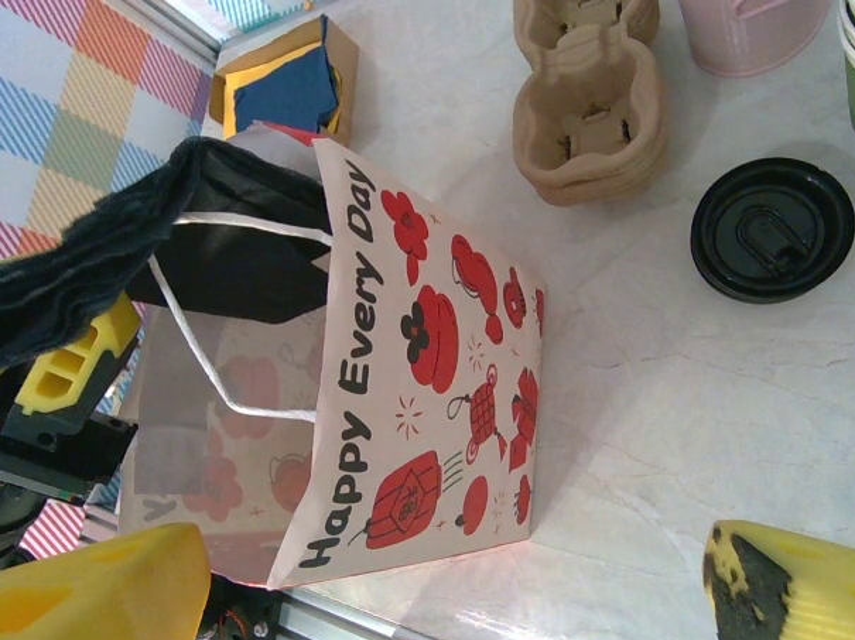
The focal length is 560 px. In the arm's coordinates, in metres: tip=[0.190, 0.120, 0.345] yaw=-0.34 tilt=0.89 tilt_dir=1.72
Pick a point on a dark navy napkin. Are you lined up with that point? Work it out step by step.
Dark navy napkin: at (84, 274)
Spot straight below the gripper: (708, 518)
Gap right in the image ~ -0.124 m
Gap up in the image ~ 0.076 m
Image right, in the arm's axes = (cos(yaw), sin(yaw)) = (cos(-0.34), sin(-0.34)) = (0.943, -0.333)
Image up, in the arm's axes = (-sin(yaw), cos(yaw)) = (0.333, 0.943)
Move = gap right * image right + gap up * image up = -0.124 * (0.943, -0.333) + 0.076 * (0.333, 0.943) = (-0.092, 0.113) m
New position = tip + move = (0.190, 0.120) + (-0.092, 0.113) = (0.098, 0.233) m
Distance to move = sqrt((-0.092)**2 + 0.113**2) = 0.146 m
Lined up (within 0.02 m)? 0.146 >= 0.02, so no
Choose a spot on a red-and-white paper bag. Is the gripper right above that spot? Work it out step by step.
Red-and-white paper bag: at (424, 353)
Spot straight below the gripper: (708, 518)
Gap right in the image ~ -0.100 m
Gap up in the image ~ 0.084 m
Image right, in the arm's axes = (cos(yaw), sin(yaw)) = (cos(-0.34), sin(-0.34)) = (0.943, -0.333)
Image up, in the arm's axes = (-sin(yaw), cos(yaw)) = (0.333, 0.943)
Move = gap right * image right + gap up * image up = -0.100 * (0.943, -0.333) + 0.084 * (0.333, 0.943) = (-0.066, 0.113) m
New position = tip + move = (0.190, 0.120) + (-0.066, 0.113) = (0.124, 0.233) m
Distance to move = sqrt((-0.066)**2 + 0.113**2) = 0.131 m
Lined up (within 0.02 m)? 0.131 >= 0.02, so no
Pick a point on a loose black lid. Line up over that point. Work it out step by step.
Loose black lid: at (773, 229)
Spot straight below the gripper: (708, 518)
Gap right in the image ~ 0.068 m
Gap up in the image ~ 0.181 m
Image right, in the arm's axes = (cos(yaw), sin(yaw)) = (cos(-0.34), sin(-0.34)) = (0.943, -0.333)
Image up, in the arm's axes = (-sin(yaw), cos(yaw)) = (0.333, 0.943)
Move = gap right * image right + gap up * image up = 0.068 * (0.943, -0.333) + 0.181 * (0.333, 0.943) = (0.124, 0.148) m
New position = tip + move = (0.190, 0.120) + (0.124, 0.148) = (0.314, 0.268) m
Distance to move = sqrt(0.124**2 + 0.148**2) = 0.193 m
Lined up to begin with (within 0.02 m)? 0.193 >= 0.02, so no
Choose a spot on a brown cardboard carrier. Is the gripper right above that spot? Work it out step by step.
Brown cardboard carrier: at (587, 99)
Spot straight below the gripper: (708, 518)
Gap right in the image ~ -0.038 m
Gap up in the image ~ 0.310 m
Image right, in the arm's axes = (cos(yaw), sin(yaw)) = (cos(-0.34), sin(-0.34)) = (0.943, -0.333)
Image up, in the arm's axes = (-sin(yaw), cos(yaw)) = (0.333, 0.943)
Move = gap right * image right + gap up * image up = -0.038 * (0.943, -0.333) + 0.310 * (0.333, 0.943) = (0.067, 0.305) m
New position = tip + move = (0.190, 0.120) + (0.067, 0.305) = (0.257, 0.425) m
Distance to move = sqrt(0.067**2 + 0.305**2) = 0.312 m
Lined up (within 0.02 m)? 0.312 >= 0.02, so no
